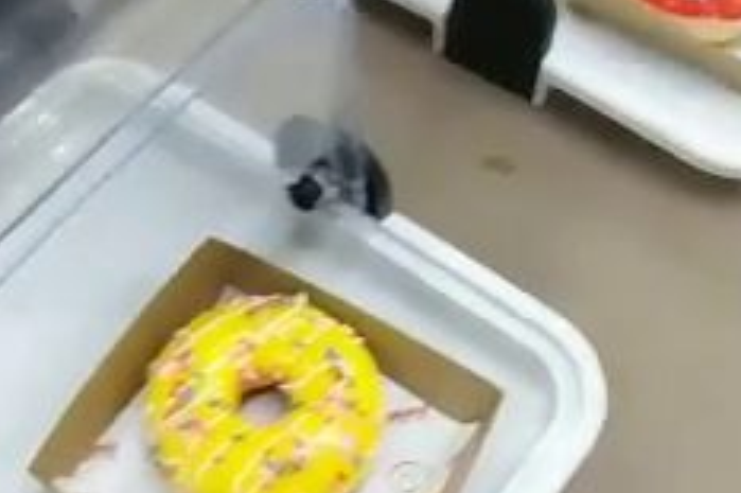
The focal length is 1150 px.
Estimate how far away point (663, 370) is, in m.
0.486
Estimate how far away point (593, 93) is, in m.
0.517
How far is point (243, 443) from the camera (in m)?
0.435
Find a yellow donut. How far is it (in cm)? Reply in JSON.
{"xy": [252, 472], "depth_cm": 43.2}
